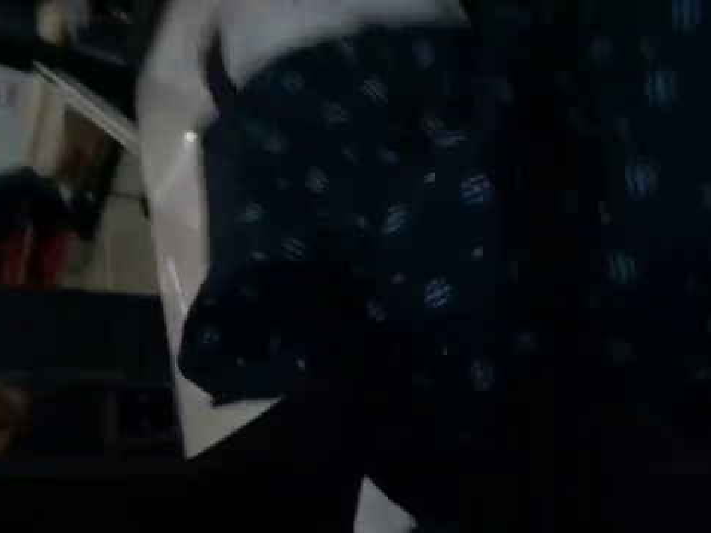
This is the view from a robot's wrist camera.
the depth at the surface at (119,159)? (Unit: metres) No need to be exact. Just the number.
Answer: 0.70
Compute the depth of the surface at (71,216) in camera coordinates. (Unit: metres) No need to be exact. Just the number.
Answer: 0.75
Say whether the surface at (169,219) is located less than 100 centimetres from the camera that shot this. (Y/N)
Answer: Y.
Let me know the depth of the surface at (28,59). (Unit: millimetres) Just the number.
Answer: 547
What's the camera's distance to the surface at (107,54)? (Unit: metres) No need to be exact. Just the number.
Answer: 0.59
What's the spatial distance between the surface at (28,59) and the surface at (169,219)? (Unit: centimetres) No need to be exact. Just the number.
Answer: 26
